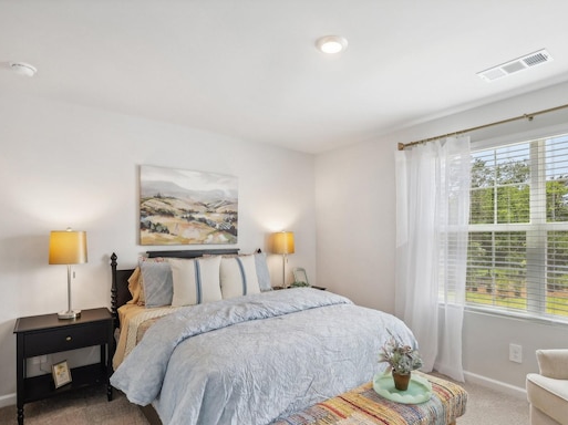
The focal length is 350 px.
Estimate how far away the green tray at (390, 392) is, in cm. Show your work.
Edges: (372, 386), (432, 391)
Real size ~ 34.0 cm
Size in the image = sqrt((432 - 372)**2 + (391 - 386)**2) = 60 px
Distance = focal length * real size / size in the image = 350 * 34.0 / 60 = 198.3 cm
